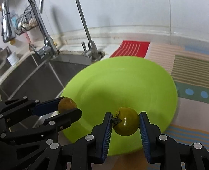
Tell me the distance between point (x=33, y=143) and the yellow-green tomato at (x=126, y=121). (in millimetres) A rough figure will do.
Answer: Approx. 93 millimeters.
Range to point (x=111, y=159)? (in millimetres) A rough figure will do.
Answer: Approx. 141 millimeters.
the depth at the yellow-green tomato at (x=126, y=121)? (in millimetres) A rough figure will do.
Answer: Approx. 103 millimeters.
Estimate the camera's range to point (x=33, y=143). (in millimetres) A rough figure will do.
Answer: Approx. 88 millimeters.
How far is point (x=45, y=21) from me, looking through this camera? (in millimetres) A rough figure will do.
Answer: Approx. 551 millimeters.
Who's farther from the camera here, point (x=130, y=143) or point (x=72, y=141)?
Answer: Point (x=72, y=141).
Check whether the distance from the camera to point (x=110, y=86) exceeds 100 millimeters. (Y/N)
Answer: Y.
